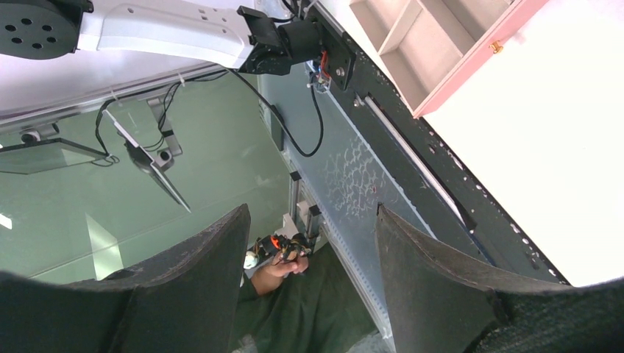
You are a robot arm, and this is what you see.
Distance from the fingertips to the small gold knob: 211 millimetres.
